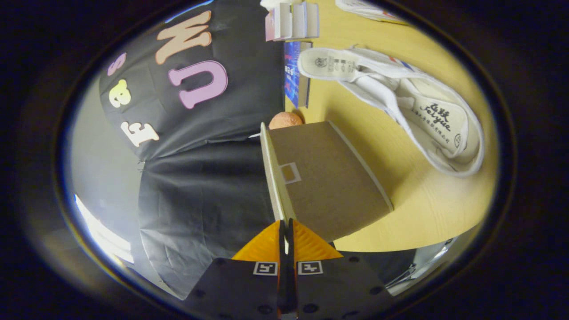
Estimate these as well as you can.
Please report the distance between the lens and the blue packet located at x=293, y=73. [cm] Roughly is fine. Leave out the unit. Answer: 37
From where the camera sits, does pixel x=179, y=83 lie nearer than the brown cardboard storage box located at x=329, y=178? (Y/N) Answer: N.
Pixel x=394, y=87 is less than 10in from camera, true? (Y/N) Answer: Y.
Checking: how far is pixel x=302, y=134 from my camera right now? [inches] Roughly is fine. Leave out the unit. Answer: 11
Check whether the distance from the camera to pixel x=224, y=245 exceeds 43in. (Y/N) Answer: N.
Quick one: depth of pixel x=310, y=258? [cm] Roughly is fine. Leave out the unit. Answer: 8
